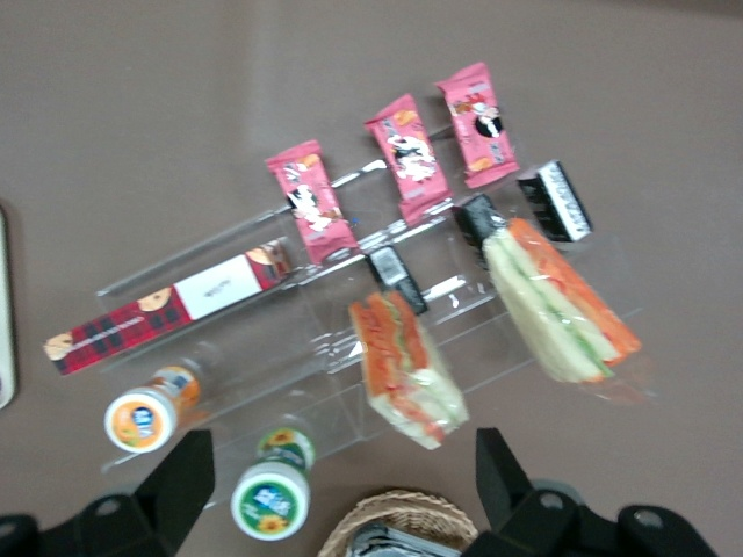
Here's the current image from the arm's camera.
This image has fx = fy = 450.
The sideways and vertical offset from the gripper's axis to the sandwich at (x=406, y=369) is 30 millimeters to the right and 28 millimeters down.
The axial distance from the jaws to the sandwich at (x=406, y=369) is 150 millimeters.
